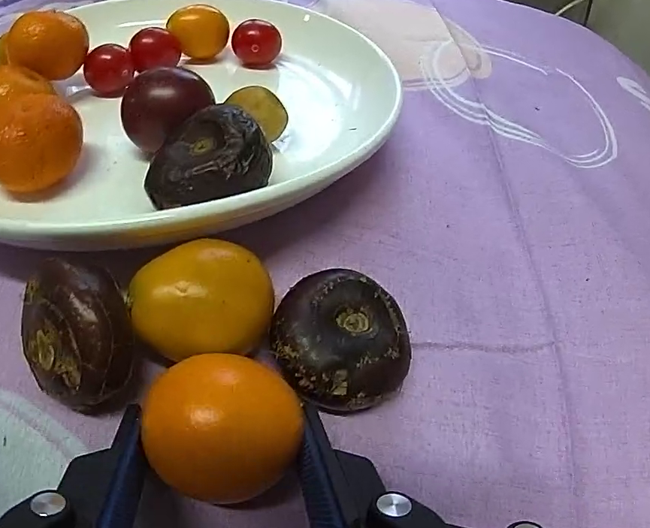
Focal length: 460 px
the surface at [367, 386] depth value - 12.3 cm
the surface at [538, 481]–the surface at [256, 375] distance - 9.8 cm
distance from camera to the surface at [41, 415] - 11.2 cm
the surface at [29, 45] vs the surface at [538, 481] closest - the surface at [538, 481]
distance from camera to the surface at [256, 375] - 10.2 cm
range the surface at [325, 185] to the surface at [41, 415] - 11.5 cm
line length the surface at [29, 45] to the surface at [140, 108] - 8.7 cm
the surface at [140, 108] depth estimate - 16.6 cm
